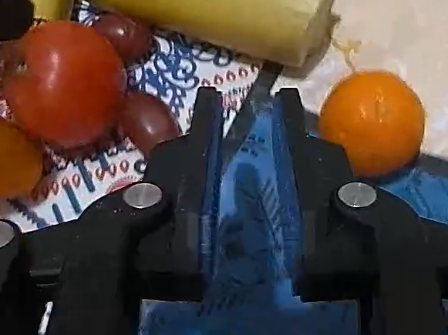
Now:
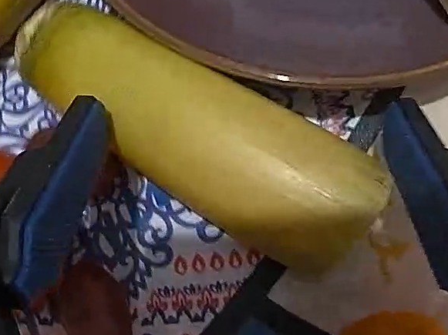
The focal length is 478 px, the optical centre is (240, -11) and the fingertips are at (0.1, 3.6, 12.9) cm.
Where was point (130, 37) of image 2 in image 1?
out of view
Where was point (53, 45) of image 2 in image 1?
out of view
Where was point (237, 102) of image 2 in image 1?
out of view
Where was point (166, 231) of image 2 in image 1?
[192, 67]
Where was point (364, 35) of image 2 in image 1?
out of view
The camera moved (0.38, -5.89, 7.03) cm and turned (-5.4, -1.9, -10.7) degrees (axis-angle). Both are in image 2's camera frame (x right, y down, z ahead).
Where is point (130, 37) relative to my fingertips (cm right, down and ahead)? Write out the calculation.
Match in image 1: out of view, so can't triangulate
Estimated depth ≈ 12.9 cm
Right of the camera = (x − centre x) × depth / focal length = (130 − 240) × 12.9 / 478 = -3.0 cm
Down from the camera = (y − centre y) × depth / focal length = (37 − (-11)) × 12.9 / 478 = 1.3 cm
Offset = (right, down, depth) − fingertips = (-3.0, 1.3, 12.9) − (0.1, 3.6, 12.9) = (-3.1, -2.3, 0.0) cm
If I closed now, would that point be between the fingertips? no
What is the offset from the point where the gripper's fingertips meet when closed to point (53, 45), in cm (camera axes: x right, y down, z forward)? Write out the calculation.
Match in image 1: out of view, so can't triangulate
Estimated depth ≈ 12.9 cm
Right of the camera ≈ -5.4 cm
Down from the camera ≈ 1.6 cm
Offset = (right, down, depth) − fingertips = (-5.4, 1.6, 12.9) − (0.1, 3.6, 12.9) = (-5.5, -2.0, 0.0) cm
If I closed now, would that point be between the fingertips? no
